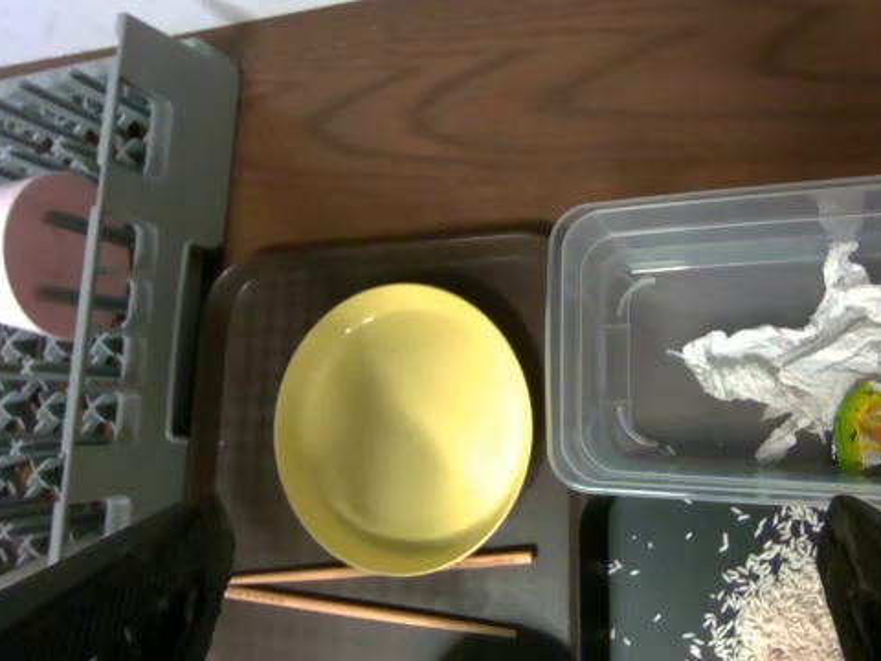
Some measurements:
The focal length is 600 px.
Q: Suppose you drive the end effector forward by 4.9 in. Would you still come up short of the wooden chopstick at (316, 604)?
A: yes
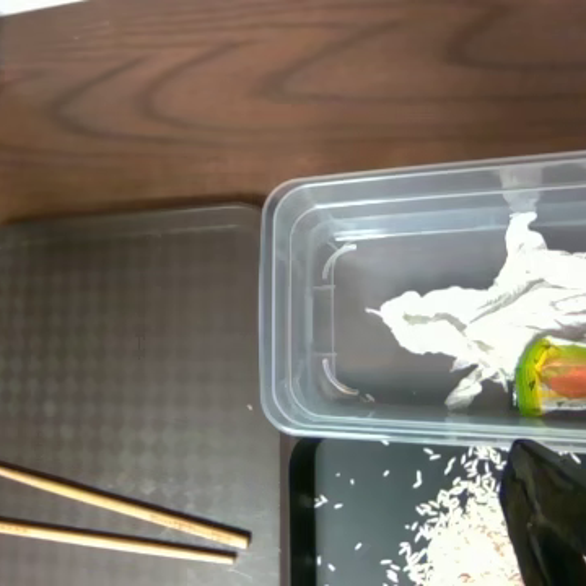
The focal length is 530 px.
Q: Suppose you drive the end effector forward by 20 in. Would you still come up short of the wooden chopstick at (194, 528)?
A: no
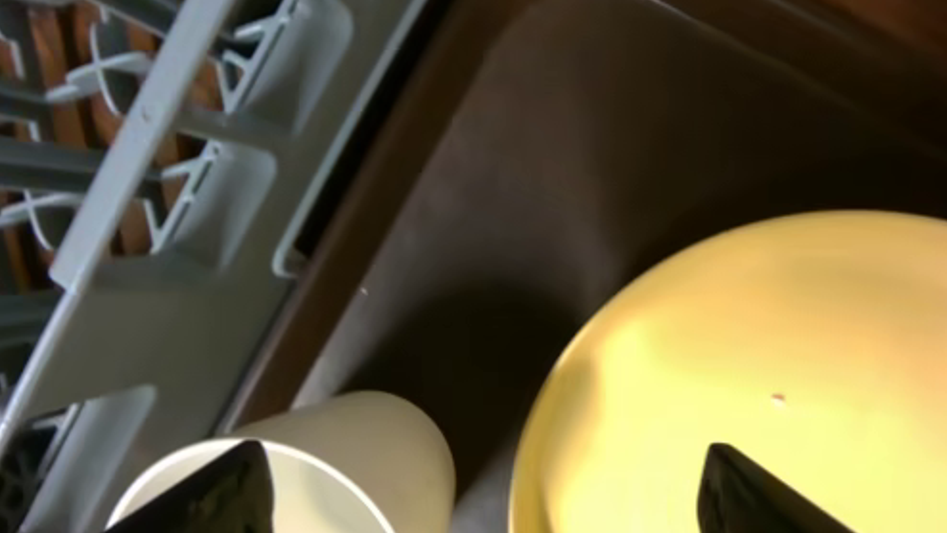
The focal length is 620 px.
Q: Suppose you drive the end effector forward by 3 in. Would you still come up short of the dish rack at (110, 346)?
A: no
